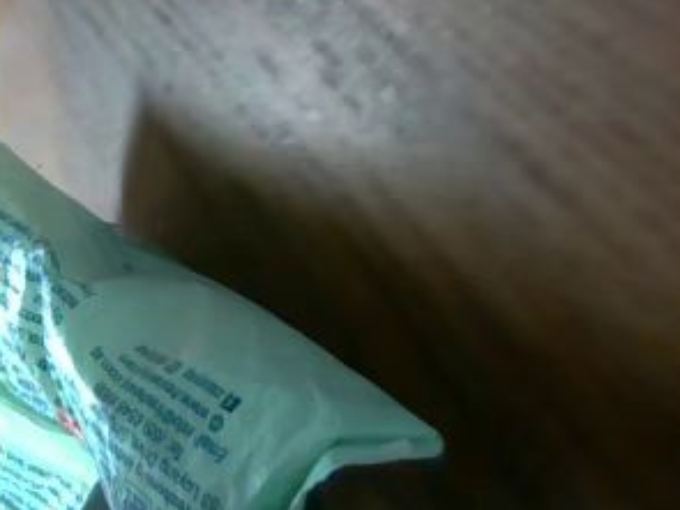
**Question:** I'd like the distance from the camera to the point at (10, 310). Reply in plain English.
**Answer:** The camera sees the point at (10, 310) at a depth of 98 mm.

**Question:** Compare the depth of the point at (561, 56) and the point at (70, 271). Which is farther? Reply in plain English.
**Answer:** Checking the point at (561, 56) against the point at (70, 271), the farther from the camera turns out to be the point at (70, 271).

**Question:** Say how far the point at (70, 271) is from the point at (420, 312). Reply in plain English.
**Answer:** Taking depth into account, the point at (70, 271) and the point at (420, 312) are 45 mm apart.

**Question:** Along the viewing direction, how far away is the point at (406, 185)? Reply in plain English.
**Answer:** The depth of the point at (406, 185) is 88 mm.

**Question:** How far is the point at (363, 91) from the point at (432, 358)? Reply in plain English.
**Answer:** The vector from the point at (363, 91) to the point at (432, 358) has a length of 32 mm.

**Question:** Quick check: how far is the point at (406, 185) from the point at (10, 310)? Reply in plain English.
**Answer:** Straight-line distance, the point at (406, 185) to the point at (10, 310): 56 mm.

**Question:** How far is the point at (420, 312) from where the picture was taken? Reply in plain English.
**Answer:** The estimated depth of the point at (420, 312) from the camera is 91 mm.

